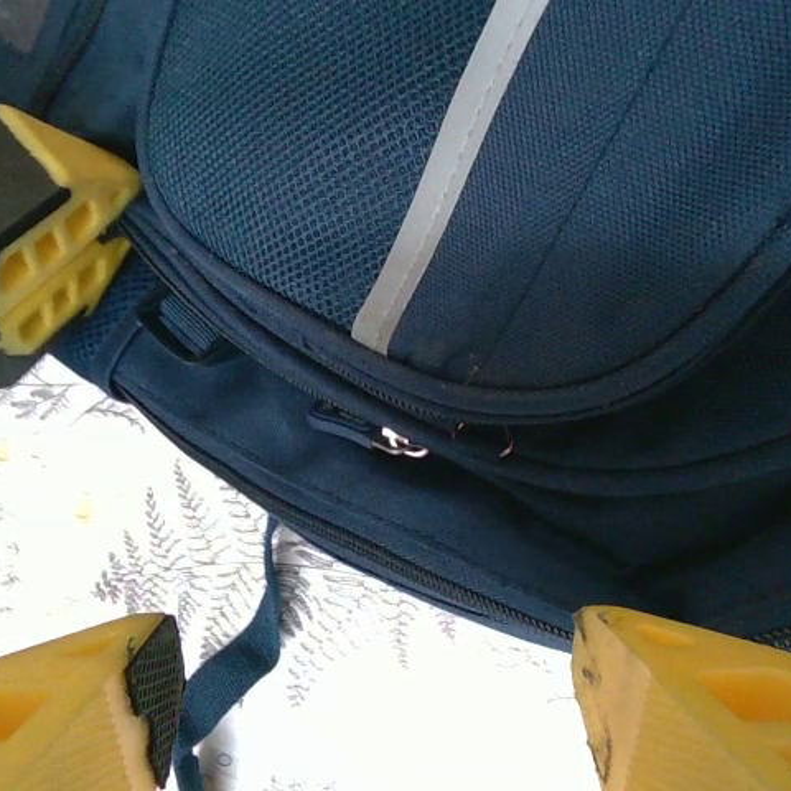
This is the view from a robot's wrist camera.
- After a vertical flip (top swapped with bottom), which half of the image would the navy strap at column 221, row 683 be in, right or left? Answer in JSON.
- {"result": "left"}
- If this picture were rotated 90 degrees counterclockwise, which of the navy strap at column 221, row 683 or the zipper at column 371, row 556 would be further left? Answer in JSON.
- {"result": "the zipper"}
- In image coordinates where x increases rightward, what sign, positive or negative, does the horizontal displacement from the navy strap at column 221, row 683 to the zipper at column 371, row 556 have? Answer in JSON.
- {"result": "positive"}
